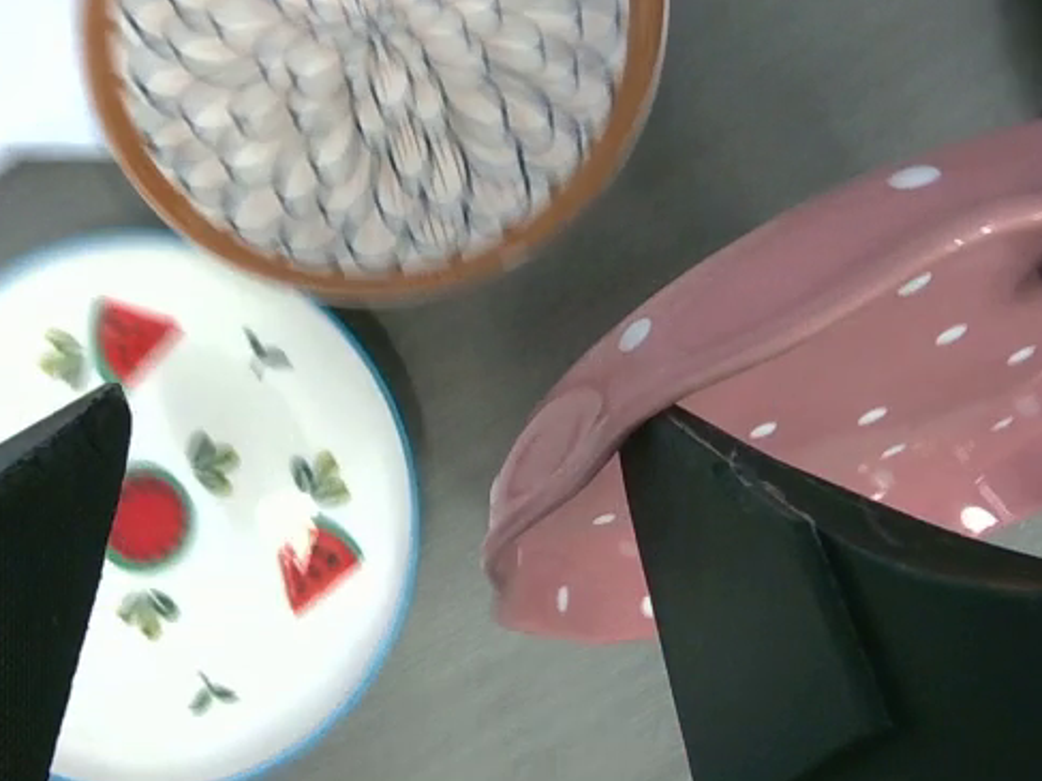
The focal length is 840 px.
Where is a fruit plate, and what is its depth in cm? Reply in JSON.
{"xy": [259, 555], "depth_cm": 31.4}
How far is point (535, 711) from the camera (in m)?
0.31
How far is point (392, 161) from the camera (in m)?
0.32
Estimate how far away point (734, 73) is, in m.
0.32
